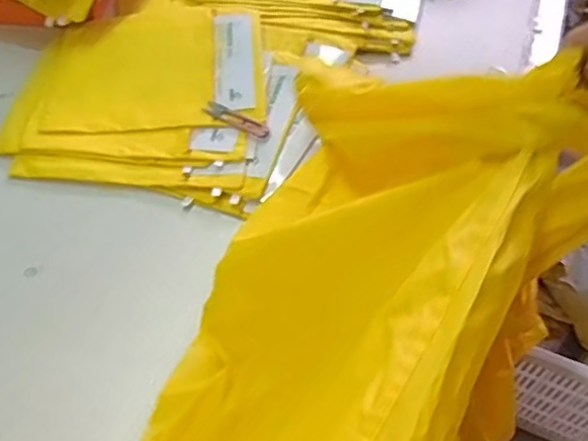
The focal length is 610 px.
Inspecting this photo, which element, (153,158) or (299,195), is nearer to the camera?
(299,195)

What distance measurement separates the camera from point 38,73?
0.87 m

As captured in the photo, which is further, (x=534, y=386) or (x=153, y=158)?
(x=534, y=386)

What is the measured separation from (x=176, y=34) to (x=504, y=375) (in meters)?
0.66

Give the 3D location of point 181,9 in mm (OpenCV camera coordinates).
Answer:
(-180, -338, 960)

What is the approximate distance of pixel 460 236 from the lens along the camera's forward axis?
0.41 meters

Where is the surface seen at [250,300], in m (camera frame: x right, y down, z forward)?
(-0.038, 0.069, 0.522)

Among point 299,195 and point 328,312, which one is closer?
point 328,312

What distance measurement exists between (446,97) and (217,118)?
393mm

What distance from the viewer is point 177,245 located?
0.71 m

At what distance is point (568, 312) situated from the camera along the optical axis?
1.54 metres

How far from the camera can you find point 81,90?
33.13 inches

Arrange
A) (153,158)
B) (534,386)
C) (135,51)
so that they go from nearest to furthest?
(153,158)
(135,51)
(534,386)

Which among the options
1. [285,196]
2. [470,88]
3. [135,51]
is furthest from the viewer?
[135,51]

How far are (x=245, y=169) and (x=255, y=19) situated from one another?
1.005 ft

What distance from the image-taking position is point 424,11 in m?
1.01

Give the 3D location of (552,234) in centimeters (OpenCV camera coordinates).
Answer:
(19.0, 1.0, 46.9)

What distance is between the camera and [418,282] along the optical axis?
39.3cm

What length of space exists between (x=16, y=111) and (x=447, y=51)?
660mm

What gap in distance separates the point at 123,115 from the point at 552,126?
0.56 metres

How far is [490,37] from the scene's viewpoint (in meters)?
1.00

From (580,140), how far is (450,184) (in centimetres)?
9.3

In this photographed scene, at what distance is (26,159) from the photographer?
30.11 inches
